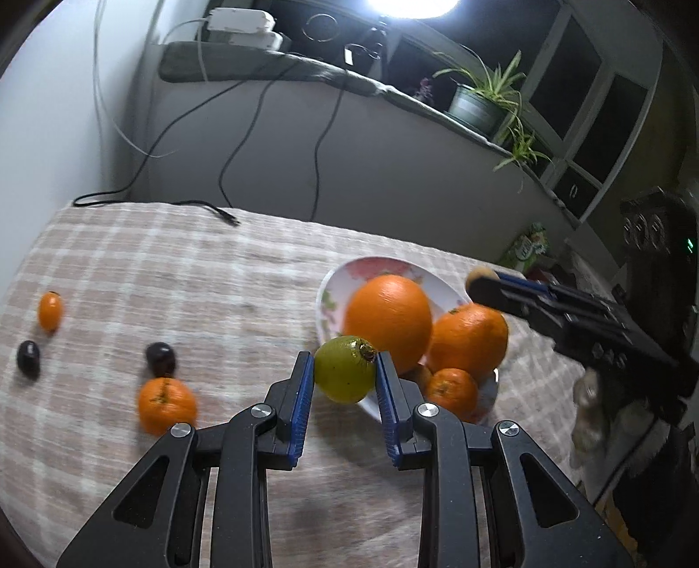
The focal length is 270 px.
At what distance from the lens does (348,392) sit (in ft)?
0.36

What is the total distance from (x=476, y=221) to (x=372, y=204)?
36.1 centimetres

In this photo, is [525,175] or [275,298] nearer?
[275,298]

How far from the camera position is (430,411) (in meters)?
0.08

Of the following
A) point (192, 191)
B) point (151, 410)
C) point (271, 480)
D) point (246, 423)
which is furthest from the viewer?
point (192, 191)

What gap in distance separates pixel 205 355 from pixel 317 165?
0.47 m

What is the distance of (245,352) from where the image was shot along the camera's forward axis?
17.8 cm

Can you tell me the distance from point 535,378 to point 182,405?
37.8cm

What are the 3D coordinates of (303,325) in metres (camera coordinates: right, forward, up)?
(-0.037, 0.213, -0.033)

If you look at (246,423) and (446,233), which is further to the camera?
(446,233)

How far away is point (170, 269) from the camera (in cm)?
19.6

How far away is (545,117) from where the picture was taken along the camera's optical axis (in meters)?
1.20

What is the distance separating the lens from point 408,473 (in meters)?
0.15

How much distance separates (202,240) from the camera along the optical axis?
23.5 centimetres

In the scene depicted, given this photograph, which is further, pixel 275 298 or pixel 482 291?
pixel 275 298

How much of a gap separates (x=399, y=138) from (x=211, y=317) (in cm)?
52.0

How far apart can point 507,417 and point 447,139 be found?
0.57 meters

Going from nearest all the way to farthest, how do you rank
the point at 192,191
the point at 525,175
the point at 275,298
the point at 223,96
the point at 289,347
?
1. the point at 289,347
2. the point at 275,298
3. the point at 223,96
4. the point at 192,191
5. the point at 525,175

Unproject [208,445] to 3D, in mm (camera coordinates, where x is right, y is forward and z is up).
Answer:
(-41, 61, -47)

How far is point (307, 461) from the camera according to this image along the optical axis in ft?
0.46

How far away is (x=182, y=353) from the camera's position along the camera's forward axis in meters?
0.16

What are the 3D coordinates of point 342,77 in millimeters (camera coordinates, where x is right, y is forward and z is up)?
(-12, 390, 379)

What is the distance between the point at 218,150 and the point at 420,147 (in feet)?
1.41
